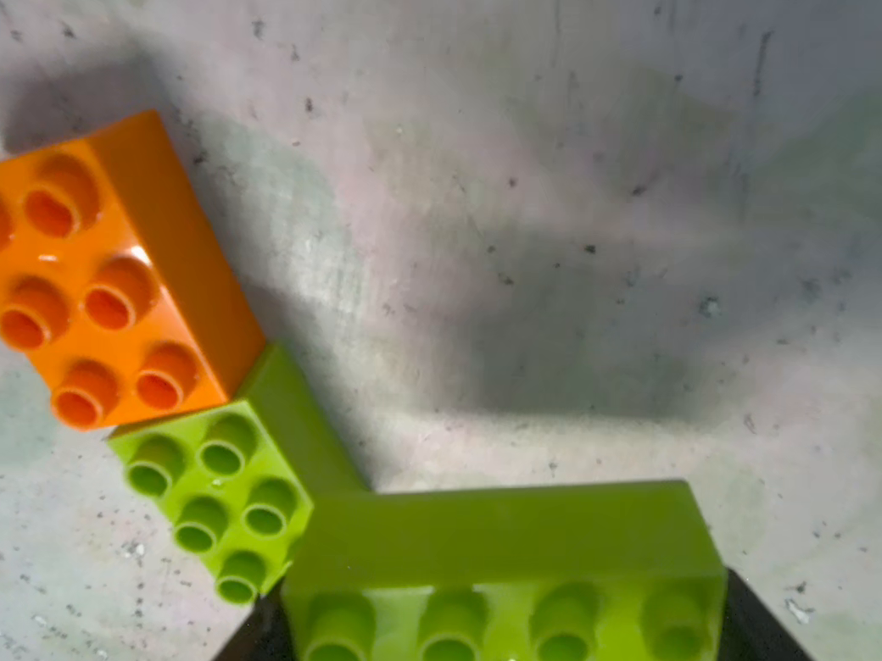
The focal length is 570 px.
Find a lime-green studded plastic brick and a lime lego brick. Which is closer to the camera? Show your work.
Lime-green studded plastic brick: pixel (515, 613), depth ≈ 7.8 cm
Lime lego brick: pixel (238, 468), depth ≈ 10.7 cm
Compare the depths: 7.8 < 10.7
Answer: lime-green studded plastic brick
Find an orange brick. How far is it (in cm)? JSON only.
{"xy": [74, 227], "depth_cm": 8.7}
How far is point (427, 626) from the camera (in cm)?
7.5
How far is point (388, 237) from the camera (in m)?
0.112
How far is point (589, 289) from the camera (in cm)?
11.6
